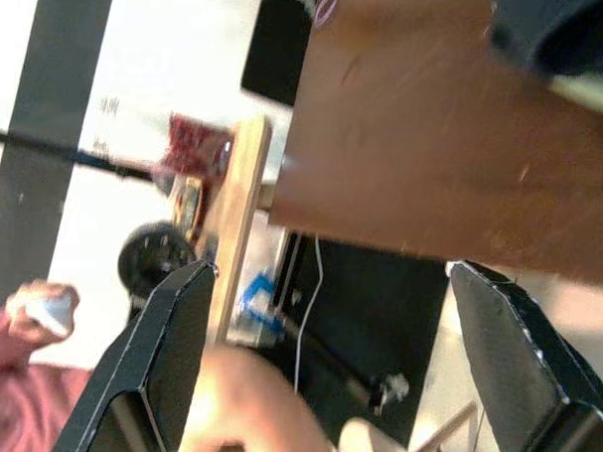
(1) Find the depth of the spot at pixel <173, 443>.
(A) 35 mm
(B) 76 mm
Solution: (B)
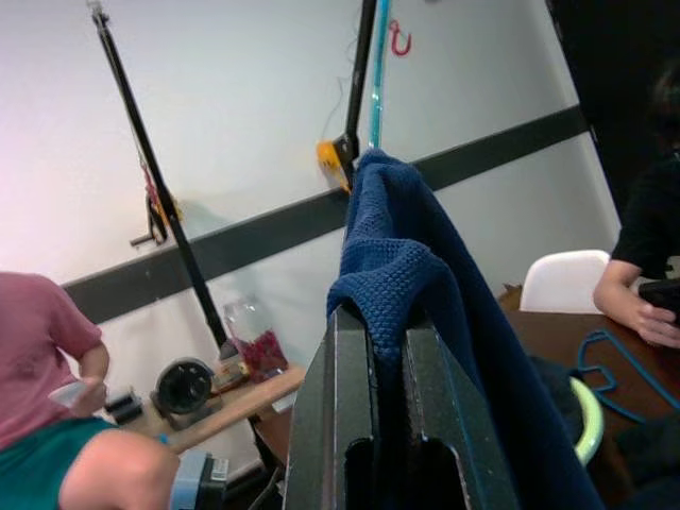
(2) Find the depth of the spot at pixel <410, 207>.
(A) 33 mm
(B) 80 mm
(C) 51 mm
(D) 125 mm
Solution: (D)
